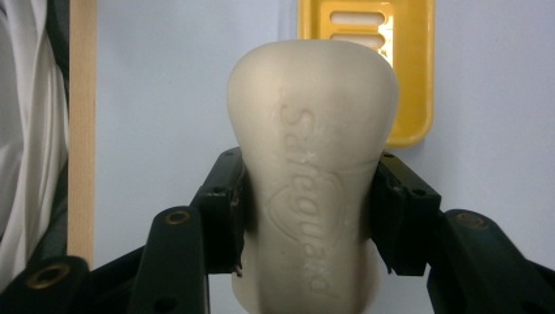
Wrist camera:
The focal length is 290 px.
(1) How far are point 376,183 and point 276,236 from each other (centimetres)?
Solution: 3.1 cm
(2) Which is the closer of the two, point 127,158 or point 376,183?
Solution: Point 376,183
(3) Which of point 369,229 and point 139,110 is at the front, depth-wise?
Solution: Point 369,229
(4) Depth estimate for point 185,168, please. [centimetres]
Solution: 22.7 cm
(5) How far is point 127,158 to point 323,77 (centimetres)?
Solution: 20.8 cm
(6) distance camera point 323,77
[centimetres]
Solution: 6.4 cm
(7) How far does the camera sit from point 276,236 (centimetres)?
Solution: 7.1 cm
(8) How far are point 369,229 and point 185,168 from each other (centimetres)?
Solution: 17.8 cm
